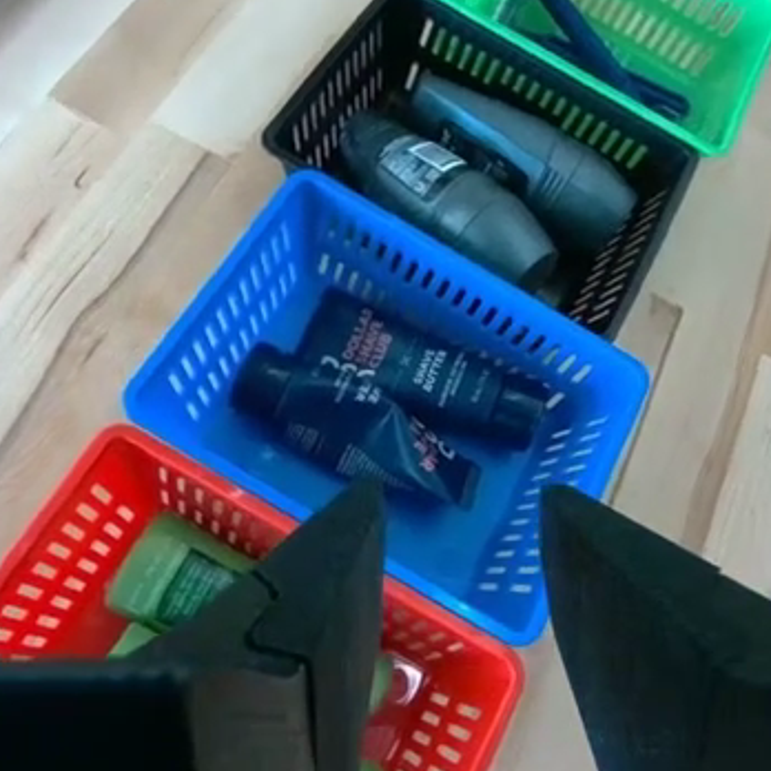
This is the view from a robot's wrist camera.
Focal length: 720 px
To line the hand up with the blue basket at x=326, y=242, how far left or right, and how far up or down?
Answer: 4.0 cm to the left; 1.1 cm up
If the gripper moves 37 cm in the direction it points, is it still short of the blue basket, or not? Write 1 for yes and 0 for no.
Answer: 0
